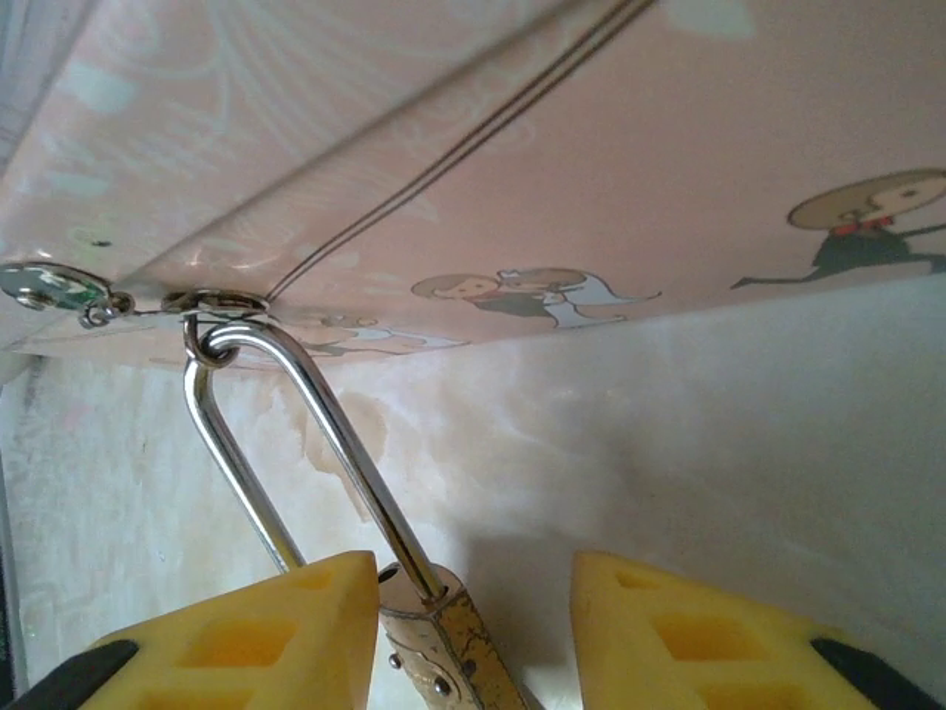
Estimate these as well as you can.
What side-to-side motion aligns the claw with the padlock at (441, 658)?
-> left 0.6 centimetres
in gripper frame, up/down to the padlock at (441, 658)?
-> down 1.2 centimetres
